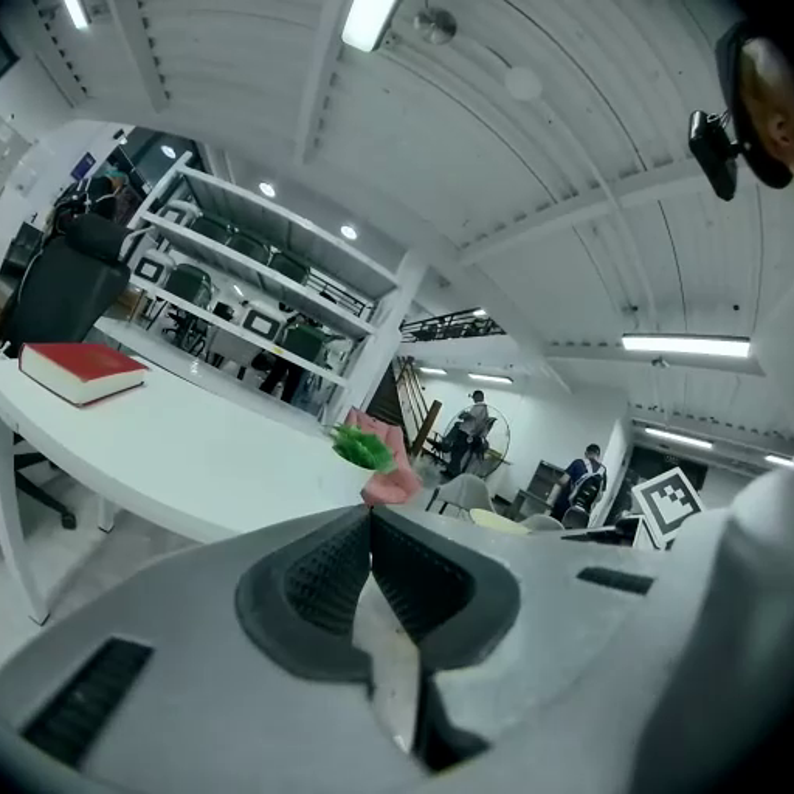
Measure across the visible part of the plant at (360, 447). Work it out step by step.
Real size ≈ 13.6 cm
Opposite edges: (333, 436), (393, 461)
Apparent size = √((393 − 333)² + (461 − 436)²) = 65 px
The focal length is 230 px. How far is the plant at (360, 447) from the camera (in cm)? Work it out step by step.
Distance = focal length × real size ÷ apparent size = 230 × 13.6 ÷ 65 = 48.1 cm
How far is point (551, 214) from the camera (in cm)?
117.2
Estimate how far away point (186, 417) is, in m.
0.466
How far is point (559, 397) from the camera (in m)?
3.424
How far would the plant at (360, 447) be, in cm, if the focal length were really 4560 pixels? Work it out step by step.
Distance = focal length × real size ÷ apparent size = 4560 × 13.6 ÷ 65 = 954.1 cm
